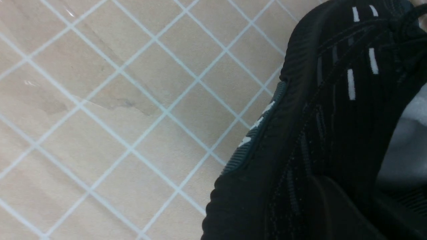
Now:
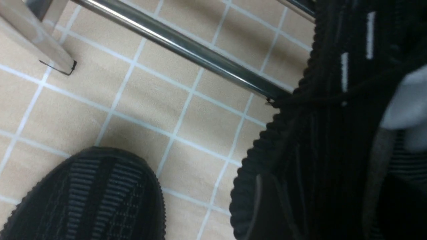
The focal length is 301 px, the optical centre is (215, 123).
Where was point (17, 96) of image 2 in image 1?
out of view
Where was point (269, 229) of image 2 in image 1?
on the gripper
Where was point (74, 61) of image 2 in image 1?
out of view
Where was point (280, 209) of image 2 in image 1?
on the gripper
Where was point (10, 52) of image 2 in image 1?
out of view
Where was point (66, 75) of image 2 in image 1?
out of view
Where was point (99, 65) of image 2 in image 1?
out of view
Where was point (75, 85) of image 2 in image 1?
out of view
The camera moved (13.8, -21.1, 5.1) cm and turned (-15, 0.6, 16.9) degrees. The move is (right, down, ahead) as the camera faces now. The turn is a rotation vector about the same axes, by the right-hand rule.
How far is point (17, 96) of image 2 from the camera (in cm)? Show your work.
In image 1: out of view, so can't triangulate
Depth by eye ≈ 20.0 cm
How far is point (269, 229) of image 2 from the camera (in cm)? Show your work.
In image 1: it moves with the camera, so can't triangulate
Depth by eye ≈ 8.2 cm
